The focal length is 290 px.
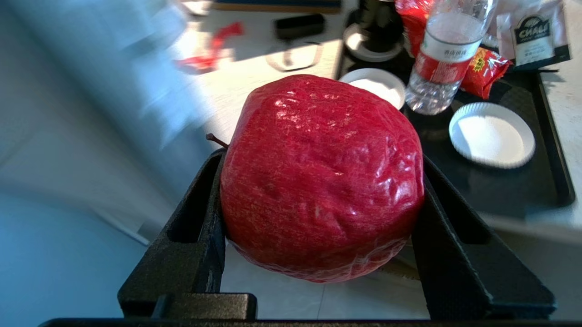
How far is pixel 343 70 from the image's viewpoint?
0.528 m

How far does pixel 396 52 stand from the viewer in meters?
0.543

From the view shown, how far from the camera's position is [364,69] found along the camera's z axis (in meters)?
0.516

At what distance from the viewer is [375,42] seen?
56.7 centimetres

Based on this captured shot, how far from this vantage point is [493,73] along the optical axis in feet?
1.391

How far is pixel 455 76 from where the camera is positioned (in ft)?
1.180

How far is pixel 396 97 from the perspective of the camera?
0.478 meters
